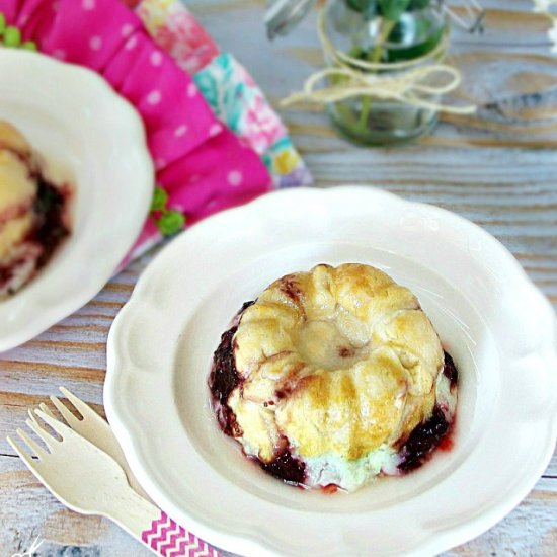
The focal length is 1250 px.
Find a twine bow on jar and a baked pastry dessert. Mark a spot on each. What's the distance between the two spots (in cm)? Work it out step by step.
Twine bow on jar: at (382, 78), depth ≈ 71.5 cm
Baked pastry dessert: at (334, 379), depth ≈ 53.9 cm
Offset across the image ≈ 16.1 cm
Depth offset = 71.5 - 53.9 = 17.6 cm
Straight-line distance = sqrt(offset across the image^2 + depth offset^2) = sqrt(16.1^2 + 17.6^2) = 23.9 cm
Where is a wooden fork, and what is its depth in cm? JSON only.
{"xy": [92, 431], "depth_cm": 58.9}
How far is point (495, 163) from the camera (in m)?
0.73
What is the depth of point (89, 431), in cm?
58.9
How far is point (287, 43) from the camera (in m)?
0.83
